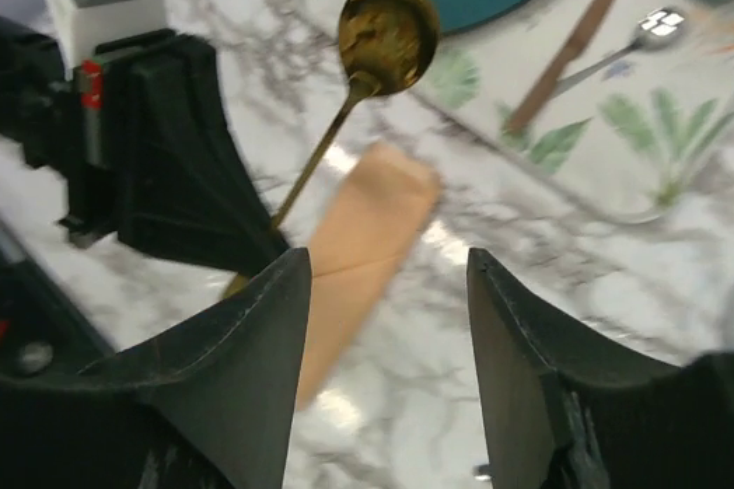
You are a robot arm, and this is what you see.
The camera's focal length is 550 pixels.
The leaf-patterned tray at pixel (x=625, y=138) appears at a camera distance of 50.1 centimetres.
Horizontally, the leaf-patterned tray is offset from the gripper to the right.
